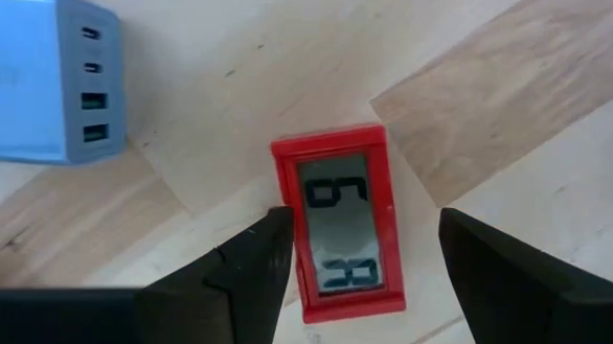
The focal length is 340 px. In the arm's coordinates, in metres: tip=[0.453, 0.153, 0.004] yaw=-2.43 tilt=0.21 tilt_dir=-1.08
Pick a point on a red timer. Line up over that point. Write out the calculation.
Red timer: pixel (333, 173)
Where the gripper would land: (367, 220)
Error right in the image ~ -0.012 m
Error up in the image ~ 0.015 m
Image right, in the arm's axes = (cos(yaw), sin(yaw)) = (cos(-2.43), sin(-2.43)) = (-0.757, -0.653)
Image up, in the arm's axes = (-sin(yaw), cos(yaw)) = (0.653, -0.757)
Move = error right * image right + error up * image up = -0.012 * (-0.757, -0.653) + 0.015 * (0.653, -0.757) = (0.019, -0.004) m
Goal = tip + move = (0.453, 0.153) + (0.019, -0.004) = (0.472, 0.149) m
Length of the move = sqrt(0.019**2 + (-0.004)**2) = 0.019 m
Lined up already (within 0.02 m)? 0.019 < 0.02, so yes
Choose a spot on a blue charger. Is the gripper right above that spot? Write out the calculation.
Blue charger: pixel (61, 69)
Where the gripper would land: (367, 220)
Error right in the image ~ -0.080 m
Error up in the image ~ 0.045 m
Image right, in the arm's axes = (cos(yaw), sin(yaw)) = (cos(-2.43), sin(-2.43)) = (-0.757, -0.653)
Image up, in the arm's axes = (-sin(yaw), cos(yaw)) = (0.653, -0.757)
Move = error right * image right + error up * image up = -0.080 * (-0.757, -0.653) + 0.045 * (0.653, -0.757) = (0.090, 0.018) m
Goal = tip + move = (0.453, 0.153) + (0.090, 0.018) = (0.543, 0.171) m
Length of the move = sqrt(0.090**2 + 0.018**2) = 0.092 m
Lined up (within 0.02 m)? 0.092 >= 0.02, so no
